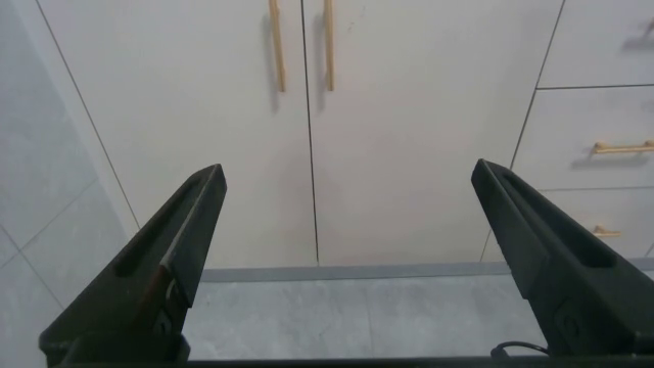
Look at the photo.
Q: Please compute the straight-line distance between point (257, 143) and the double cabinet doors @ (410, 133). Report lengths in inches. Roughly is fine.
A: 11 in
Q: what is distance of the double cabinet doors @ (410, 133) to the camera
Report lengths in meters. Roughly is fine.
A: 0.62 m
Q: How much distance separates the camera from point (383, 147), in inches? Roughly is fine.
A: 25 in
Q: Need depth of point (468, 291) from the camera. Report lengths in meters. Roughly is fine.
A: 0.89 m
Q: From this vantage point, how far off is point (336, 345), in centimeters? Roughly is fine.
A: 80 cm
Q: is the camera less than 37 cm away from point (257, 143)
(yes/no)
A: no
